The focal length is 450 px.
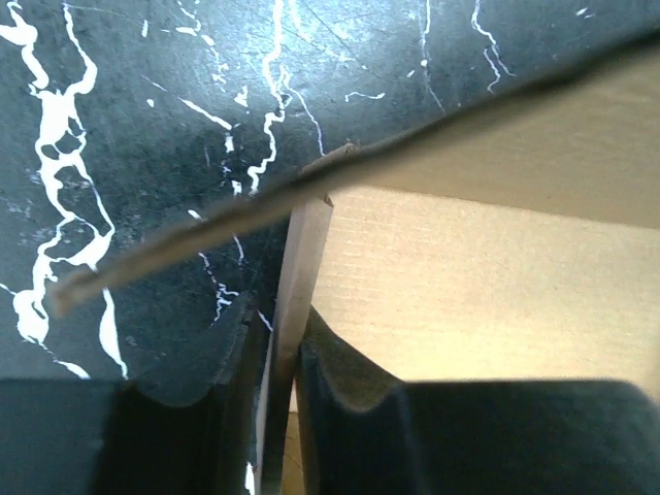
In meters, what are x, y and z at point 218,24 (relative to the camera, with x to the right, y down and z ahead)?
(-0.035, -0.070, 0.136)

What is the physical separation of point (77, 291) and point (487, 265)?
15.0 centimetres

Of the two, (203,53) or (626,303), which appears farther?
(626,303)

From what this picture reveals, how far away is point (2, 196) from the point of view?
13.7 cm

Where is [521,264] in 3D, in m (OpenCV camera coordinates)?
(0.071, 0.006, 0.175)

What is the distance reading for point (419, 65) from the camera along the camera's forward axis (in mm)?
151

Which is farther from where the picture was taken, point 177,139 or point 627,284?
point 627,284

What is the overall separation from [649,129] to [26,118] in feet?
0.692

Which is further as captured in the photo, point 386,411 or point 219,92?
point 219,92

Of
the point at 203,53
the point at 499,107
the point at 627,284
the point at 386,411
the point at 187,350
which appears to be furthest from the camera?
the point at 627,284

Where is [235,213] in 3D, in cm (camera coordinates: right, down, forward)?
(-3.3, -1.2, 15.4)

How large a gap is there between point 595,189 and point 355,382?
13.4cm

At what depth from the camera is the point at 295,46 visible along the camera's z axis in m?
0.143

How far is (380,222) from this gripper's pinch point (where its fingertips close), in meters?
0.047

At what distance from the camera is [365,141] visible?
0.509 feet

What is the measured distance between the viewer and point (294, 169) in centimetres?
15.3

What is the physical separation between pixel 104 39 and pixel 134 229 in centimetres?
6.1

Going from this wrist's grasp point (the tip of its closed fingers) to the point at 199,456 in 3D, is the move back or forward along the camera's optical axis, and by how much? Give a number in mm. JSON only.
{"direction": "back", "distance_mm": 91}

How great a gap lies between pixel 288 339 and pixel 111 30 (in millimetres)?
108

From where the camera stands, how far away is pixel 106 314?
0.155 metres

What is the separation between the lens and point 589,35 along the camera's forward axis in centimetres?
15.9

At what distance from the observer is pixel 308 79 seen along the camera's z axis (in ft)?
0.479

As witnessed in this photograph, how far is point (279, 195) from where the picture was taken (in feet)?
0.508

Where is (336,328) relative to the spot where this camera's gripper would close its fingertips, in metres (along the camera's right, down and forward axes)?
(0.022, 0.011, 0.021)

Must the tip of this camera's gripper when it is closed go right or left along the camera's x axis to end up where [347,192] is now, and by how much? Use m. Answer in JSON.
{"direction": "right", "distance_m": 0.025}

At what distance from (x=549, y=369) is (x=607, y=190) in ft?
0.244

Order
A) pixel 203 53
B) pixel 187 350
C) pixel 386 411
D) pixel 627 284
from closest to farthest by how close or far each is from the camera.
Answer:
pixel 386 411
pixel 187 350
pixel 203 53
pixel 627 284
